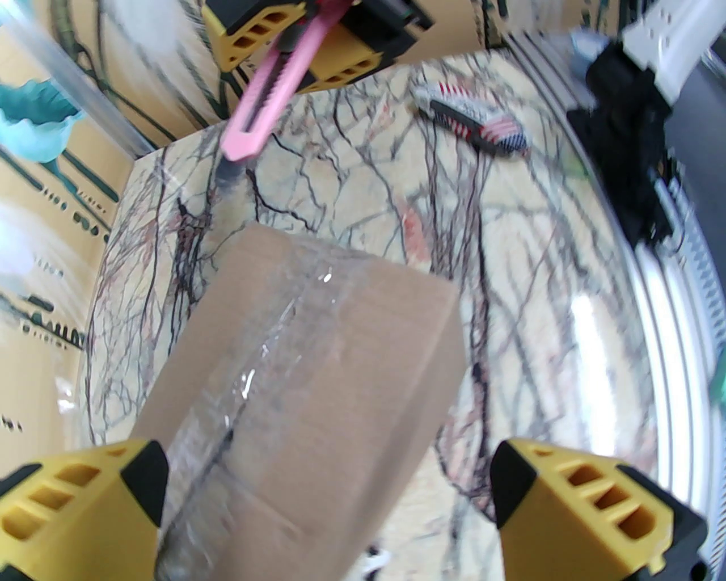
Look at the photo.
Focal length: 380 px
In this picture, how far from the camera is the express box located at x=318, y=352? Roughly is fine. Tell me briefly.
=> The distance from the camera to the express box located at x=318, y=352 is 17 centimetres.
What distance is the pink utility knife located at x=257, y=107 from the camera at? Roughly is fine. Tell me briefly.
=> The z-distance from the camera to the pink utility knife located at x=257, y=107 is 18 centimetres.
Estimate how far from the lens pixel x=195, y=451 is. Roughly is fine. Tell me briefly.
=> The range from the camera to pixel x=195, y=451 is 17 centimetres.
